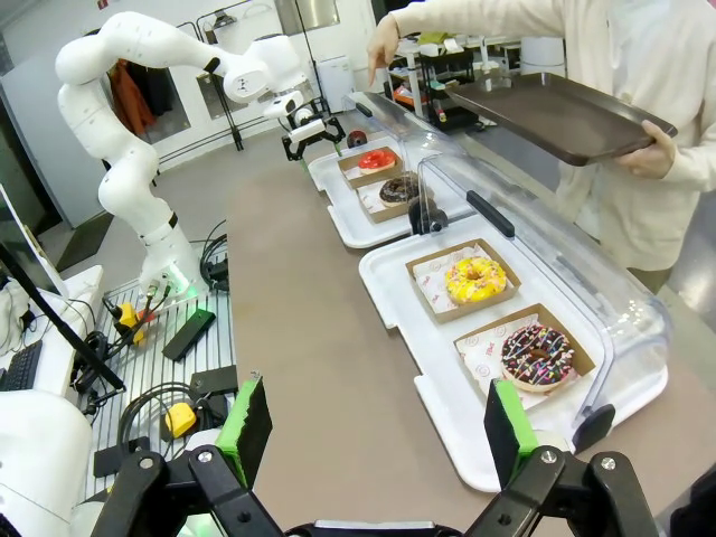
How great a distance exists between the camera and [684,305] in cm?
142.1

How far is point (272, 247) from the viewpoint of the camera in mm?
842

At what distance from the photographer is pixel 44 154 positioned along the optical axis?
125.28 inches

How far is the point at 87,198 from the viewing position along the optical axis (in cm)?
363.3

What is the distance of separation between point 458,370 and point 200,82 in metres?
3.995

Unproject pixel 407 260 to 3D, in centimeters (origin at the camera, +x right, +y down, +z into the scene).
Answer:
(8.4, -2.8, 69.0)

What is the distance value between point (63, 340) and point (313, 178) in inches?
32.60

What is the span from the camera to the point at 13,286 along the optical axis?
1010mm

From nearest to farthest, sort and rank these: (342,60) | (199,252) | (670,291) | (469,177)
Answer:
(469,177) < (199,252) < (670,291) < (342,60)

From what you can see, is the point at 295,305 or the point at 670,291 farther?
the point at 670,291

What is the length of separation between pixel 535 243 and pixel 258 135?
4006mm

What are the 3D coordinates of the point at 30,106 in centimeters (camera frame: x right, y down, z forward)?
(-329.1, -170.3, 283.0)

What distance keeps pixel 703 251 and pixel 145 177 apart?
250.4 centimetres

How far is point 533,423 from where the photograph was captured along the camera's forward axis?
417 millimetres

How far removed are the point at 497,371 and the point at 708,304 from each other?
5.643 ft

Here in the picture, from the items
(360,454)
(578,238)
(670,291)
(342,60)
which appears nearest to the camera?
(578,238)

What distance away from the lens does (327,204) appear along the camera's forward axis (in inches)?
36.62

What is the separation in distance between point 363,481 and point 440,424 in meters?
0.113

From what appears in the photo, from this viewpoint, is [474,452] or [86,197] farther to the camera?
[86,197]

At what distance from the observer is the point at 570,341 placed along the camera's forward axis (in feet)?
1.533

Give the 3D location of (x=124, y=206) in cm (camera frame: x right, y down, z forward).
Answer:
(-54.0, -16.2, 82.0)

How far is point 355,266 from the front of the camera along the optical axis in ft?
2.407

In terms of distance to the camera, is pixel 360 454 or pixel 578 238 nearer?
pixel 578 238
